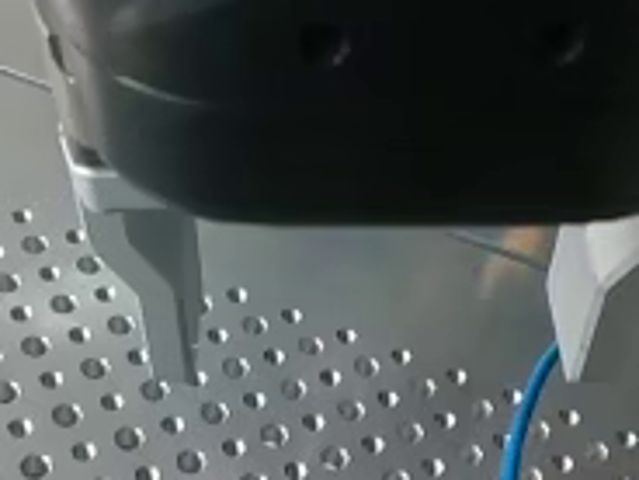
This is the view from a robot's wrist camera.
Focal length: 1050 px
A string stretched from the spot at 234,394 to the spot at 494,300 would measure 11.0 centimeters.
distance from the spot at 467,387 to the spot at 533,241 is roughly 8.4 centimeters
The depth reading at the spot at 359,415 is 33.8 centimeters.
